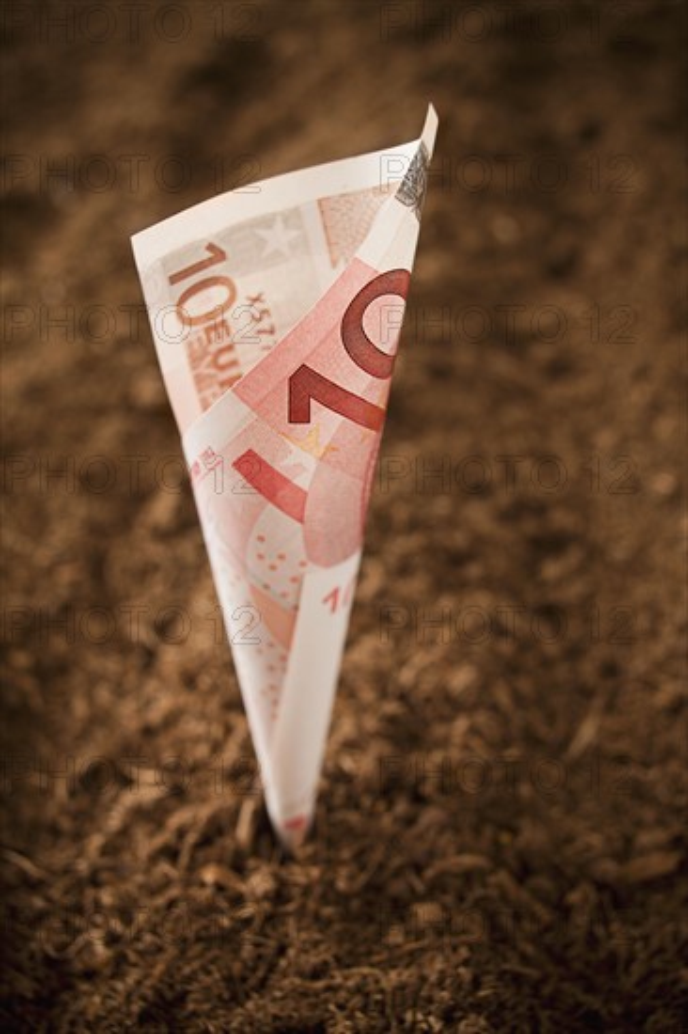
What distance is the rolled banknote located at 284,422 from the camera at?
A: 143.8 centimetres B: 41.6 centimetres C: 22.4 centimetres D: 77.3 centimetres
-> C: 22.4 centimetres
